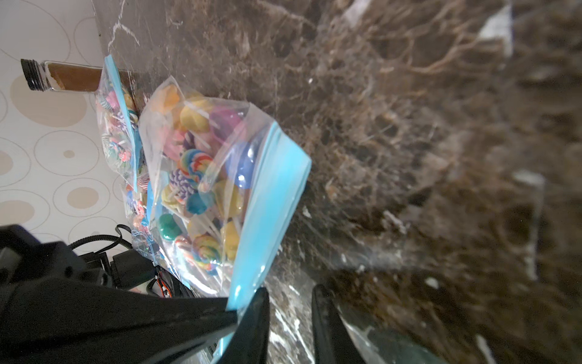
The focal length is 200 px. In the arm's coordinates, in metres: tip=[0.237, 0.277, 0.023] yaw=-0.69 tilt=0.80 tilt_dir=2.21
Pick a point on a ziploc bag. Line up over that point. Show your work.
Ziploc bag: at (114, 101)
Going straight down, the gripper lands at: (309, 281)
Offset right in the image ≈ -0.320 m
Offset up in the image ≈ 0.091 m
Image right, in the arm's axes = (cos(yaw), sin(yaw)) = (cos(-0.69), sin(-0.69)) = (0.771, -0.637)
Image up, in the arm's axes = (-sin(yaw), cos(yaw)) = (0.637, 0.771)
Move = offset right · image right + offset up · image up = -0.320 · (0.771, -0.637) + 0.091 · (0.637, 0.771) = (-0.189, 0.274) m
Target = tip + move = (0.237, 0.277) + (-0.189, 0.274) = (0.048, 0.551) m
Distance to move = √((-0.189)² + 0.274²) = 0.333 m
Lined up before moving (within 0.02 m)? 0.333 ≥ 0.02, so no
